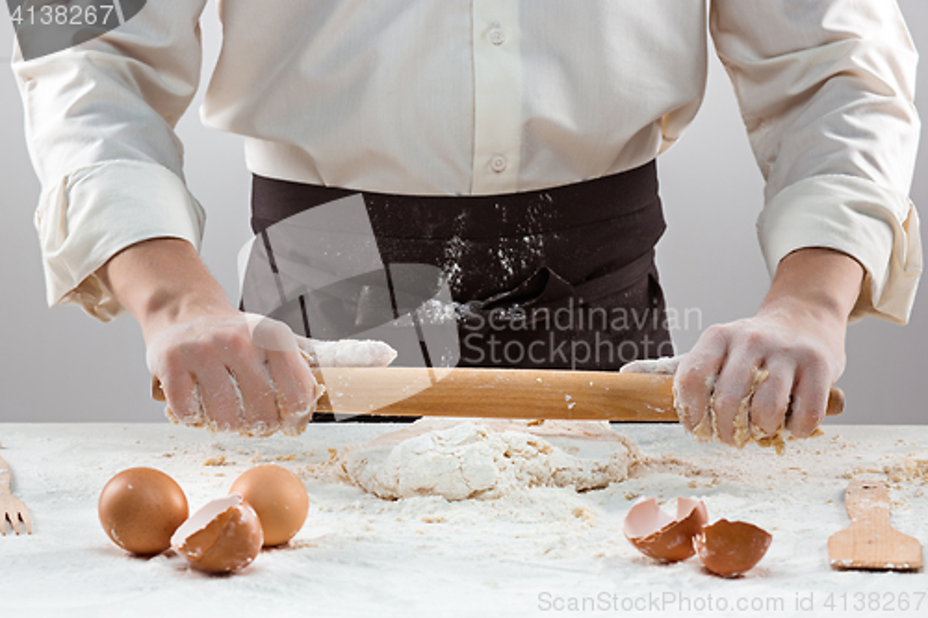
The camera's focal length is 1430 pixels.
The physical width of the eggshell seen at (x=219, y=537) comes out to 4.0 cm.
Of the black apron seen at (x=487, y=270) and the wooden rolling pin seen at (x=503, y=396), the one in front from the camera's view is the wooden rolling pin.
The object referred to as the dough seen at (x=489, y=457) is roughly 20.1 cm long.
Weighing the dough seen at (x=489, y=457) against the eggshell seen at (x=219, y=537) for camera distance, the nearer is the eggshell.
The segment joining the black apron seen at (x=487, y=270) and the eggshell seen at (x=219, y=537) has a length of 39.5 cm.
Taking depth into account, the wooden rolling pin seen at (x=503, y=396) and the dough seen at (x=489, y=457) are 4.6 cm apart.
